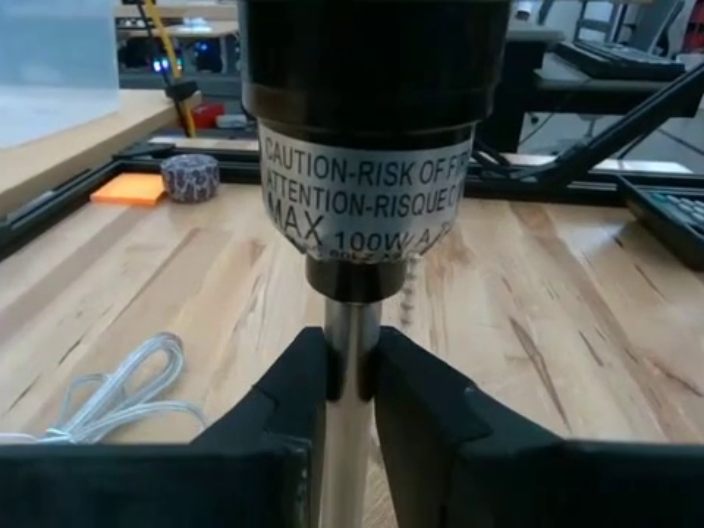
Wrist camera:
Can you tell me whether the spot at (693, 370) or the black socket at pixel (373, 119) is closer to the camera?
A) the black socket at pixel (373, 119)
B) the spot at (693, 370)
A)
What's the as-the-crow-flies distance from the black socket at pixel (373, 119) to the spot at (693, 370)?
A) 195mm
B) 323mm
B)
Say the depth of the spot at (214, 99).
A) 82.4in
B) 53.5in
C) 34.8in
A)
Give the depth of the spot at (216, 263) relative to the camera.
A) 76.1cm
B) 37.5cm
B)
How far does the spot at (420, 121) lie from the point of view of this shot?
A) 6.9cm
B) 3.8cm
A)
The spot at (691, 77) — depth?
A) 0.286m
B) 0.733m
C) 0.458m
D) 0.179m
C)
